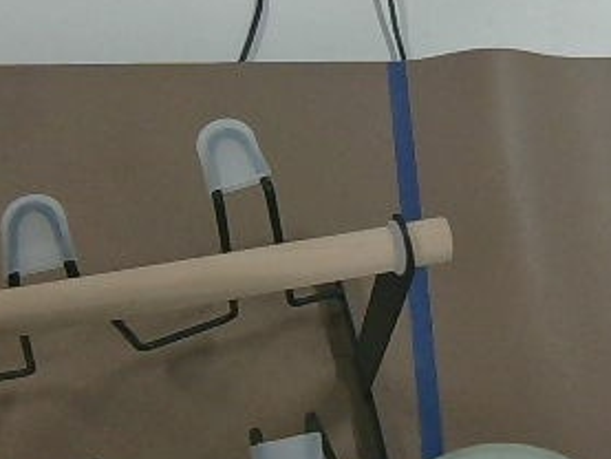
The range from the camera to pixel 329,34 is 65.8 centimeters.
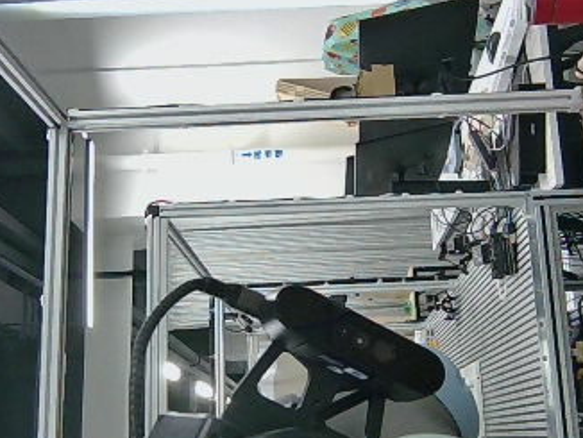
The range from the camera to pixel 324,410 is 38.2 centimeters.
